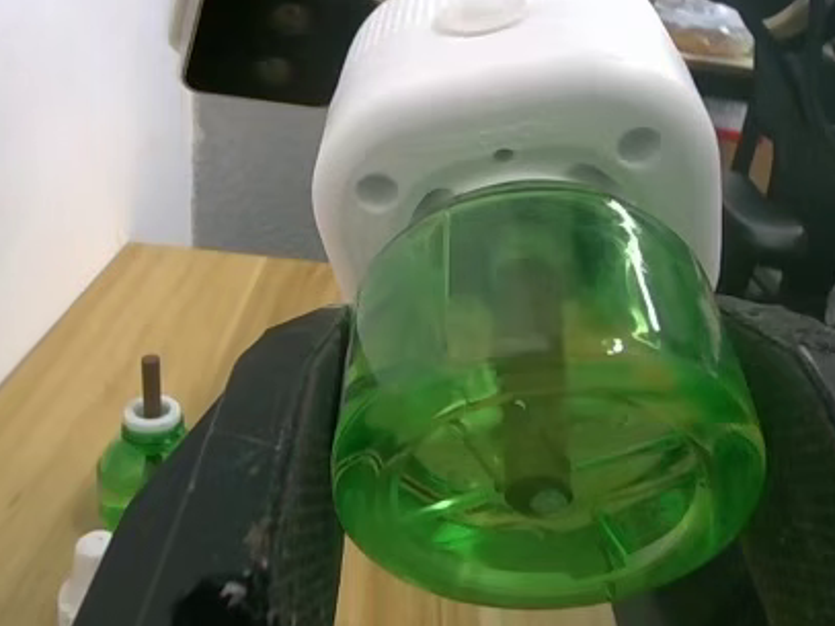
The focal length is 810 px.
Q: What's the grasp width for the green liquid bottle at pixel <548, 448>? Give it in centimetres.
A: 3.7
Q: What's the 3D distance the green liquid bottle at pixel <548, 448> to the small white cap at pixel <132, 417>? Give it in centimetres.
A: 28.6
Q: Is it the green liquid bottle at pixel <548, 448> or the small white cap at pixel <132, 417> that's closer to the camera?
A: green liquid bottle
